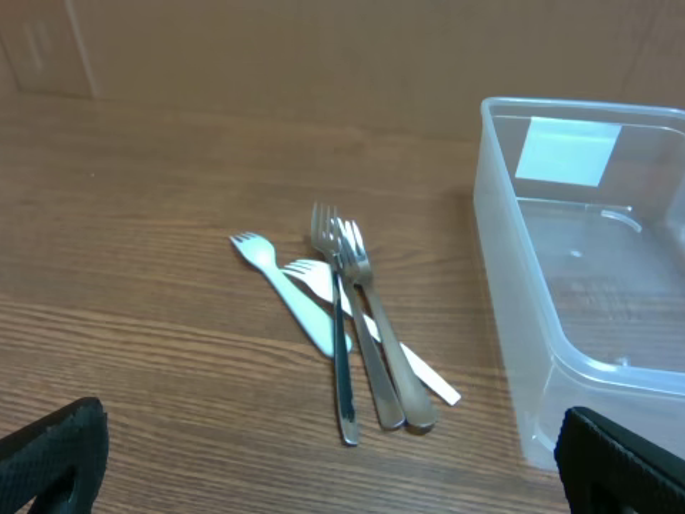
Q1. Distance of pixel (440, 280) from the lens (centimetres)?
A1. 37.6 cm

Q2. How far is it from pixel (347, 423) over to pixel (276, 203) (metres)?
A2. 0.247 m

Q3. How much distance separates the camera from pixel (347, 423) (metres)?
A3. 0.269 m

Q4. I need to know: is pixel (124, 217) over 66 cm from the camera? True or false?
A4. False

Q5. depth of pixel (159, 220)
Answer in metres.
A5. 0.422 m

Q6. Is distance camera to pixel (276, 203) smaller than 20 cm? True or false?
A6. False

